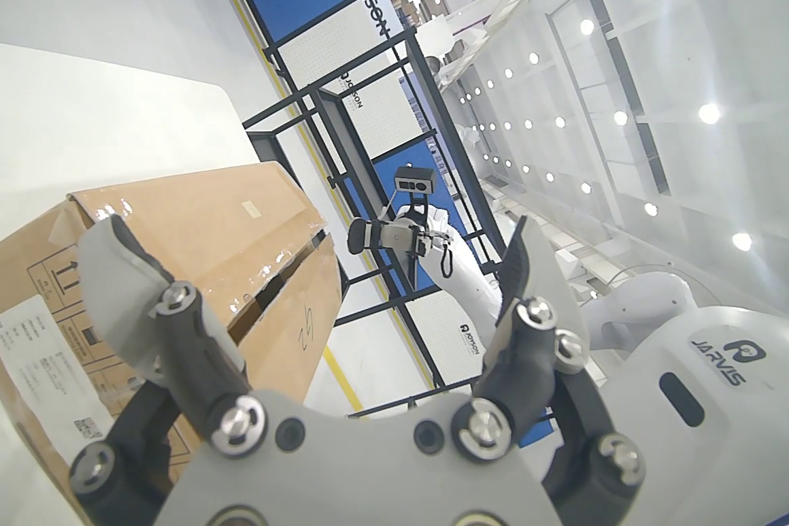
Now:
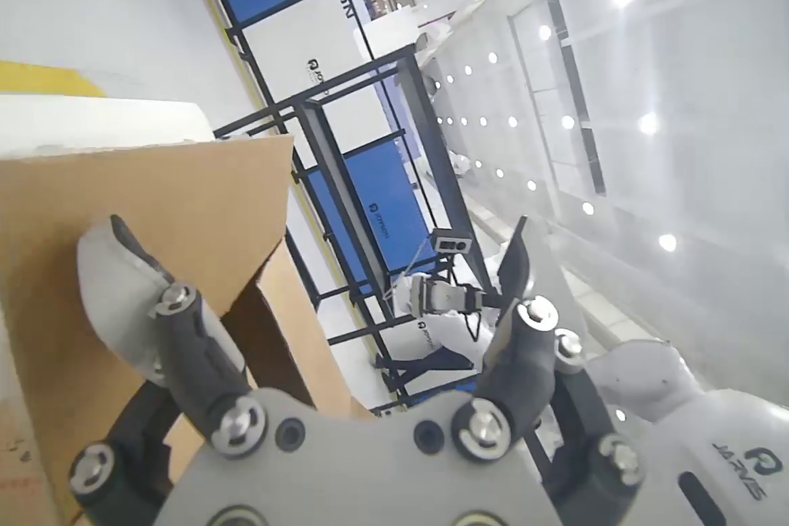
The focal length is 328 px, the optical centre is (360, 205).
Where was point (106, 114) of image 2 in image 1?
[144, 77]
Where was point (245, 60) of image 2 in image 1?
[282, 76]
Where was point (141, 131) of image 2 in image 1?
[171, 94]
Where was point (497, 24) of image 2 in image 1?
[536, 24]
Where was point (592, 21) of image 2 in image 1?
[638, 10]
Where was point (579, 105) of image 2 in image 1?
[632, 100]
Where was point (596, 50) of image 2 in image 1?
[645, 39]
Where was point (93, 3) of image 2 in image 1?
[149, 28]
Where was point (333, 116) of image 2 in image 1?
[368, 121]
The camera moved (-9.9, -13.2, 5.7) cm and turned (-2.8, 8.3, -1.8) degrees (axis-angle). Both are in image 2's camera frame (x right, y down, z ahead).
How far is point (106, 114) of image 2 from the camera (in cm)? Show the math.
In image 1: (144, 77)
Lens distortion: too large to triangulate
Estimated depth: about 39.3 cm
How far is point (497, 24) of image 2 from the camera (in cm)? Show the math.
In image 1: (536, 24)
Lens distortion: small
Without the rotation = (536, 24) rotated by (2.8, -8.3, 1.8) degrees = (488, 20)
Shift in x = 488 - 497 = -9 px, too small to triangulate
Estimated depth: about 580.6 cm
